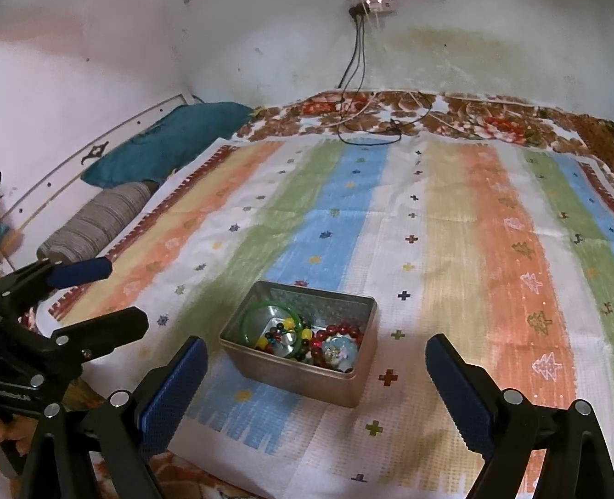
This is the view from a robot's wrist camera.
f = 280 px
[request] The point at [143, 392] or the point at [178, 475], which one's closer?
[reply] The point at [143, 392]
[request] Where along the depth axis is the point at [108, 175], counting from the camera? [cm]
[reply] 82.9 centimeters
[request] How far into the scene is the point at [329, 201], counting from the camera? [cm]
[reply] 54.9 centimeters
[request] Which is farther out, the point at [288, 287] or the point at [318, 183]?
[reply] The point at [318, 183]
